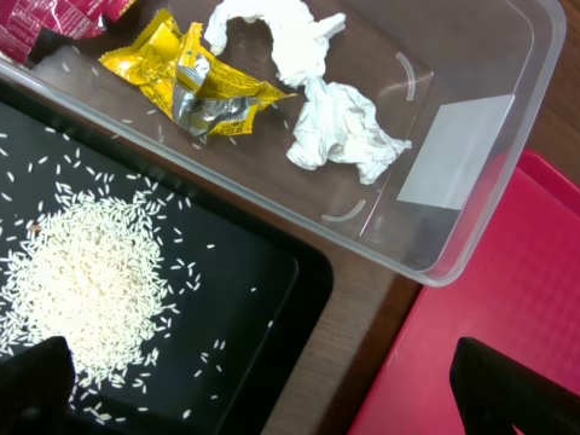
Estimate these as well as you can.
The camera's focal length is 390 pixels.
Checking: how far is the yellow wrapper at x=209, y=96 from my camera right now, in cm? Roughly is fine. Answer in a sentence. Answer: Along the camera's viewing axis, the yellow wrapper at x=209, y=96 is 24 cm out.
camera to the red wrapper at x=13, y=22 distance pls
(Unit: cm) Roughly is fine. Answer in a sentence. Answer: The red wrapper at x=13, y=22 has a depth from the camera of 21 cm.
What's the forward offset of the red tray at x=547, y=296 from the fingertips along the tool axis, in cm? Roughly is fine. Answer in a sentence. Answer: To be level with the red tray, the gripper must still advance 23 cm.
For the next grasp on the red wrapper at x=13, y=22, shift left or shift right? Answer in a sentence. Answer: To center on the red wrapper at x=13, y=22, the arm must translate left.
how much do we translate the arm in the plane normal to the approach direction to target the yellow wrapper at x=209, y=96
(Unit: cm) Roughly is fine. Answer in a sentence. Answer: The planar move that aligns the end effector with the yellow wrapper at x=209, y=96 is 3 cm left and 3 cm up.
Estimate how far the red tray sits to the left or right of the gripper tips. (Unit: cm) Roughly is fine. Answer in a sentence. Answer: To be in line with the red tray, the fingertips should slide 27 cm right.
